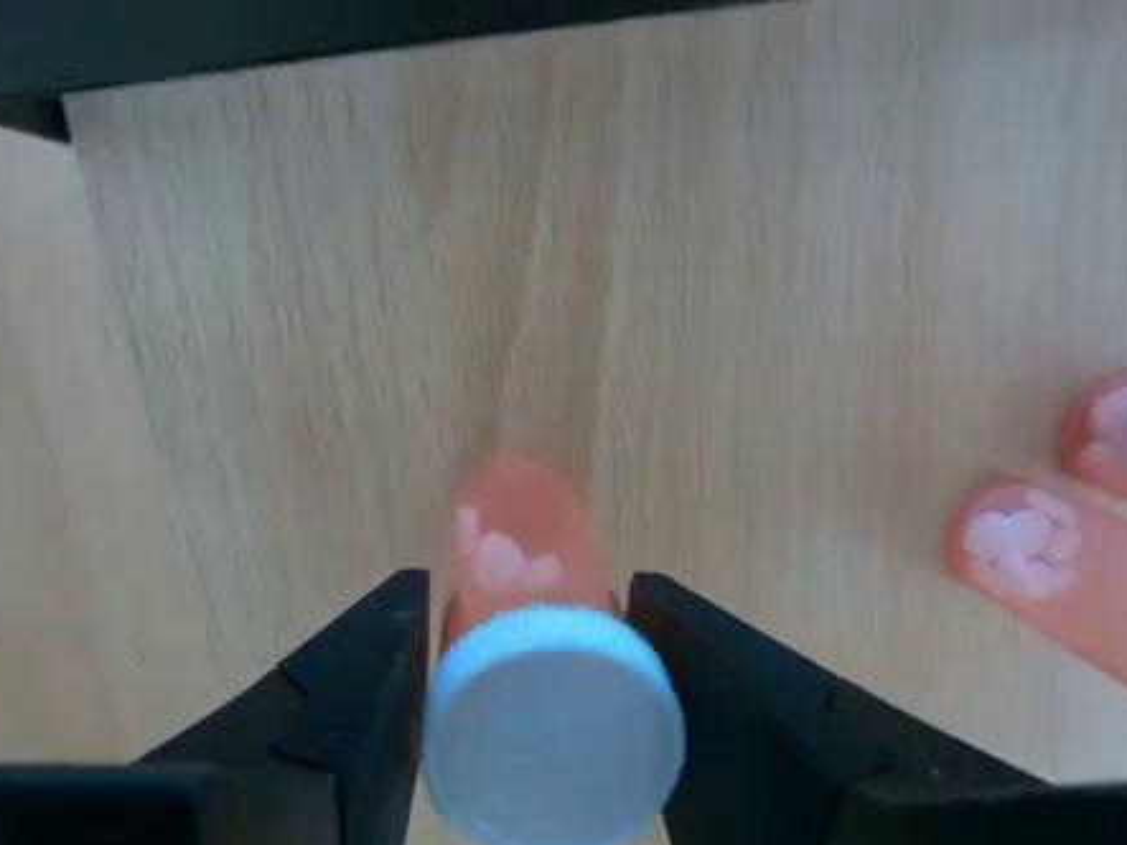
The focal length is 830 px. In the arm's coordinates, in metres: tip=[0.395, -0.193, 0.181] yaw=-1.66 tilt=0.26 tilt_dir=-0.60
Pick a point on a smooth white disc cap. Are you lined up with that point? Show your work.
Smooth white disc cap: pixel (548, 726)
Where the gripper would land: (534, 608)
Error right in the image: about -0.005 m
Error up in the image: about -0.003 m
Image right, in the arm's axes = (cos(yaw), sin(yaw)) = (cos(-1.66), sin(-1.66)) = (-0.089, -0.996)
Image up, in the arm's axes = (-sin(yaw), cos(yaw)) = (0.996, -0.089)
Move = error right * image right + error up * image up = -0.005 * (-0.089, -0.996) + (-0.003) * (0.996, -0.089) = (-0.003, 0.005) m
New position = tip + move = (0.395, -0.193) + (-0.003, 0.005) = (0.392, -0.188) m
Length of the move = sqrt((-0.003)^2 + 0.005^2) = 0.006 m
Lined up (within 0.02 m)? 0.006 < 0.02, so yes
